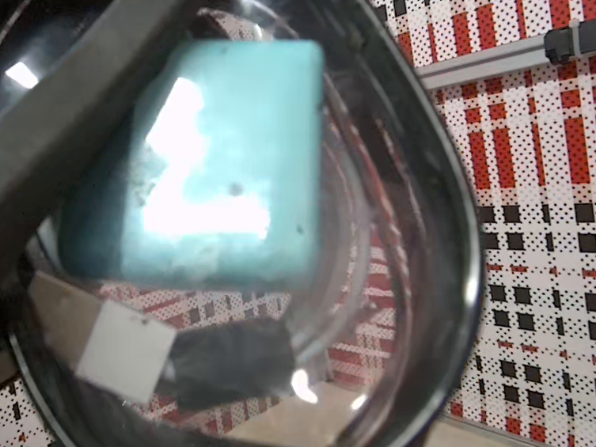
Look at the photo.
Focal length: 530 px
[INFO] front-most of the spot at (529, 362), the spot at (580, 41): spot at (580, 41)
[INFO] straight-line distance the spot at (580, 41) to the spot at (529, 362) (millimeters): 384
[INFO] the spot at (586, 365) depth (from camera) (millimeters): 737
[INFO] more remote of the spot at (568, 158) and the spot at (496, 335): spot at (496, 335)
[INFO] the spot at (517, 54) depth estimate (millimeters): 665
